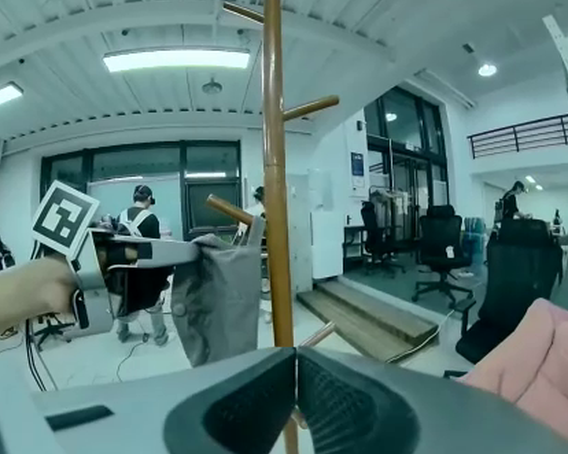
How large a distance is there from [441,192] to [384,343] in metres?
4.72

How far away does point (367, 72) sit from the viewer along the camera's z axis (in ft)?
6.38

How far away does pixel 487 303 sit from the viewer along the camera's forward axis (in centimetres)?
92.4

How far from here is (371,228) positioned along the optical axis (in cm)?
306.7

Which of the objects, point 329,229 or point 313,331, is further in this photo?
point 329,229

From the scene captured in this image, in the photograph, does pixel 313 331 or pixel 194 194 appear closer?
pixel 313 331

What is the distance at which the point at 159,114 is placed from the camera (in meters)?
2.64

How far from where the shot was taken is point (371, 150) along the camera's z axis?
4085 mm

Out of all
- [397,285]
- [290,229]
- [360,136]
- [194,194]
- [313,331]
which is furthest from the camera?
[360,136]

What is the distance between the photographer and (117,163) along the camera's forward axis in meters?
2.84

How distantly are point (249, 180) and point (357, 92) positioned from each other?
175.8 cm

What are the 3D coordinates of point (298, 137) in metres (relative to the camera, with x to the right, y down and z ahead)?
(0.227, -1.489, 3.339)

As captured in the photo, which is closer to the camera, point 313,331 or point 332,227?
point 313,331

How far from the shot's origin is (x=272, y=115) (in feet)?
0.94

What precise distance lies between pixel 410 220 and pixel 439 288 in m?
2.92

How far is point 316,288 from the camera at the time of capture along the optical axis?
115.04 inches

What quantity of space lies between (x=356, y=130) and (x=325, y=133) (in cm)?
87.4

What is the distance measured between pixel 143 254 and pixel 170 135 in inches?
136.41

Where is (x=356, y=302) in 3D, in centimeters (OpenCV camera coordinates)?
(81.6, 85.3, 216.5)

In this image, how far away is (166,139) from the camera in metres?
2.99

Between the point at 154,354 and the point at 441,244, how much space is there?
3.24 m

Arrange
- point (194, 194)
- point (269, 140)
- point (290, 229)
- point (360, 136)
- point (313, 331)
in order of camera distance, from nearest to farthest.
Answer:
point (269, 140)
point (313, 331)
point (290, 229)
point (194, 194)
point (360, 136)

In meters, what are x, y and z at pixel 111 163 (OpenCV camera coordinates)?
(-2.778, -1.065, 2.813)
